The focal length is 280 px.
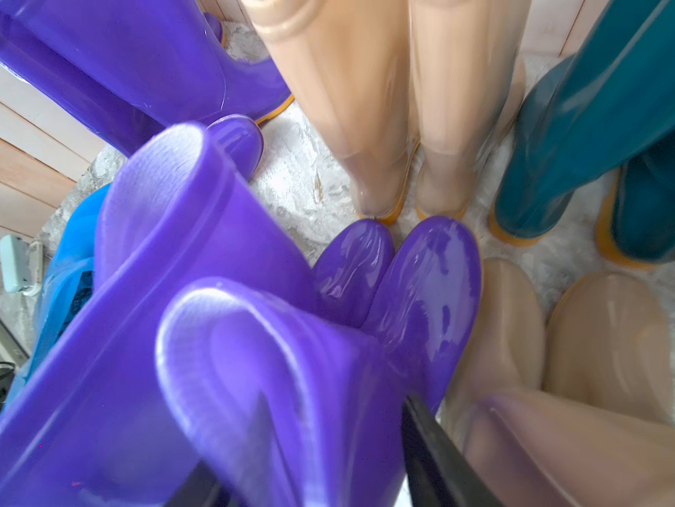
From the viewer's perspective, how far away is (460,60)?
14.2cm

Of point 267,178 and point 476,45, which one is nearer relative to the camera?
point 476,45

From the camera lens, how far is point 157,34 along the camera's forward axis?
1.053 ft

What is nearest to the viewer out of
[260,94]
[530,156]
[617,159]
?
[617,159]

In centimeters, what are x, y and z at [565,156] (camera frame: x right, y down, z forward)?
(15.4, -6.1, 19.2)

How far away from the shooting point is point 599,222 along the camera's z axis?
29.2 centimetres

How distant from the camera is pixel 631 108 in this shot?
5.51 inches

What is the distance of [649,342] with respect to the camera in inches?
8.76

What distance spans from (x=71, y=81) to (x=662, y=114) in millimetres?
496

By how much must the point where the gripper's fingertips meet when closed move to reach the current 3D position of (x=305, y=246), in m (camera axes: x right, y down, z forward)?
(-0.044, -0.059, 0.297)

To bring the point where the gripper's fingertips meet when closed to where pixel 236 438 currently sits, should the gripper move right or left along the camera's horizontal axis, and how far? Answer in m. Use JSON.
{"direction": "left", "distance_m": 0.024}

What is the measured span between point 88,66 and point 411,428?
1.422 feet

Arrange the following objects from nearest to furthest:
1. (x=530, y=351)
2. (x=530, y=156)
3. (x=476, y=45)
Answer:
(x=476, y=45)
(x=530, y=351)
(x=530, y=156)

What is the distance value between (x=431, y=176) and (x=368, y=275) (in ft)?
0.343

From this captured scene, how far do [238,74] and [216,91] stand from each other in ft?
0.148

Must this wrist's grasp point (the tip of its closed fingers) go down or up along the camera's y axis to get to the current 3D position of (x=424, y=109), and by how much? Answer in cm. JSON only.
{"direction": "up", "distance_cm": 13.5}

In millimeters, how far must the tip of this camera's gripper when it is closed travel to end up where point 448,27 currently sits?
157

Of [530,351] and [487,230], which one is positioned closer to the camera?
[530,351]

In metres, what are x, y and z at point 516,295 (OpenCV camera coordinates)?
(0.161, 0.035, 0.256)

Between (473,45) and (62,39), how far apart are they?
1.257ft

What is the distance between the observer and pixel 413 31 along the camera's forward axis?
0.139 metres

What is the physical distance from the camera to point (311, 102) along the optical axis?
0.180m

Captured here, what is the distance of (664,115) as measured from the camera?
13.6 cm

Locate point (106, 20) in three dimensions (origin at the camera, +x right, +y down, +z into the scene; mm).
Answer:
(-241, -226, 289)

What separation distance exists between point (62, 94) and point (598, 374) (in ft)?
1.857

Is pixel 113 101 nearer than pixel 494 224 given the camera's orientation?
No

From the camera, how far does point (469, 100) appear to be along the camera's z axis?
0.557ft
